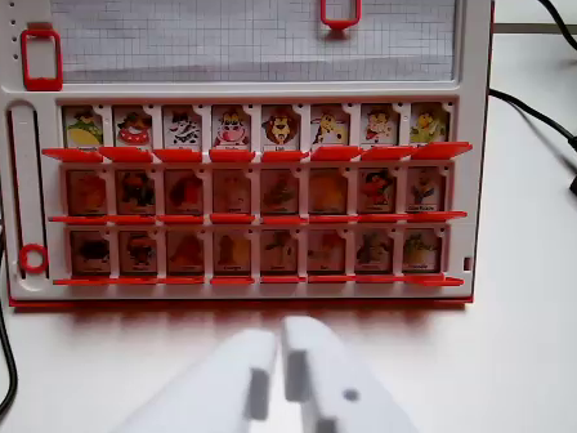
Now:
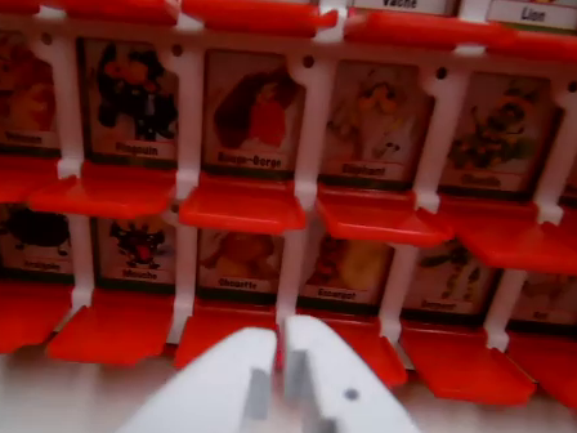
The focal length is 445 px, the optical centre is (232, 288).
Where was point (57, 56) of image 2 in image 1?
[107, 177]
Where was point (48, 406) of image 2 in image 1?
[97, 337]
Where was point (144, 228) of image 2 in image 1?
[142, 245]
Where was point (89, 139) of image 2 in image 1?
[118, 208]
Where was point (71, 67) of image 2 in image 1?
[113, 180]
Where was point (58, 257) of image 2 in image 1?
[102, 264]
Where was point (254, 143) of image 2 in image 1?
[186, 203]
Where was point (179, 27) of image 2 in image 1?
[153, 162]
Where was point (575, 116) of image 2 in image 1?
[303, 180]
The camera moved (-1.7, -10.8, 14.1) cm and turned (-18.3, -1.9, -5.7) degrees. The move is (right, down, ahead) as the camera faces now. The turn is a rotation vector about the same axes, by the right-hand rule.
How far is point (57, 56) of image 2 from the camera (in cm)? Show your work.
Same point in image 1: (107, 177)
Lens distortion: small
Corrected for the turn = (107, 177) rotated by (18.3, 1.9, 5.7) degrees = (126, -5)
Parallax in x = 126 - 57 = 69 px
Pixels from centre = 126 - 232 = -106 px
Depth = (focal length * move right - pixels from centre * move ahead) / parallax = (445 * (-1.7) - (-106) * 14.1) / 69 = (-756.5 - (-1494.6)) / 69 = 738.1 / 69 = 10.7 cm
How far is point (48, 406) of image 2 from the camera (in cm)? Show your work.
Same point in image 1: (97, 337)
Lens distortion: small
Corrected for the turn = (97, 337) rotated by (18.3, 1.9, 5.7) degrees = (113, 180)
Parallax in y = 180 - 406 = -226 px
Pixels from centre = 180 - 288 = -108 px
Depth = (focal length * move down - pixels from centre * move ahead) / parallax = (445 * (-10.8) - (-108) * 14.1) / (-226) = (-4806 - (-1522.8)) / (-226) = -3283.2 / (-226) = 14.5 cm
